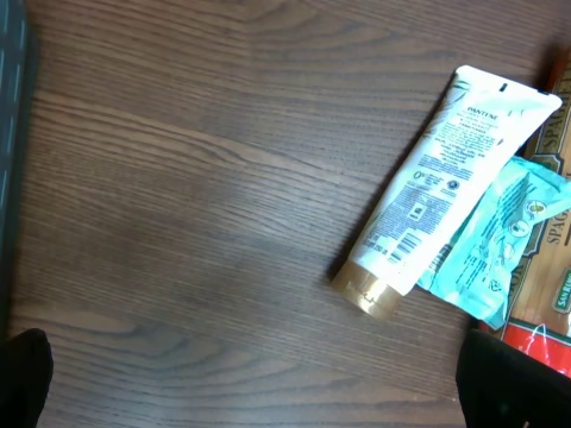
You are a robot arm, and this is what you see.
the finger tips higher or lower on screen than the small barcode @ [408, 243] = lower
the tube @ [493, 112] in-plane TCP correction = right 7 in; up 1 in
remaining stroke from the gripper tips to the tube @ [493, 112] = 9 in
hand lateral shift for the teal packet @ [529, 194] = right 8 in
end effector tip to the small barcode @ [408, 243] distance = 8 in
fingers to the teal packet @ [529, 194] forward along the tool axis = 7 in
